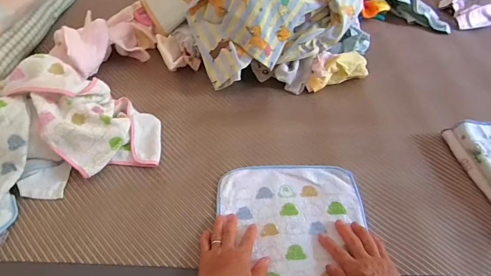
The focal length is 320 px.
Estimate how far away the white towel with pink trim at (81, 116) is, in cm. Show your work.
Edges: (12, 71), (153, 166)
Actual size: about 33.7 cm
Size in the image = sqrt((153 - 12)^2 + (166 - 71)^2) = 170 px
Depth = focal length * actual size / size in the image = 320 * 33.7 / 170 = 63.4 cm
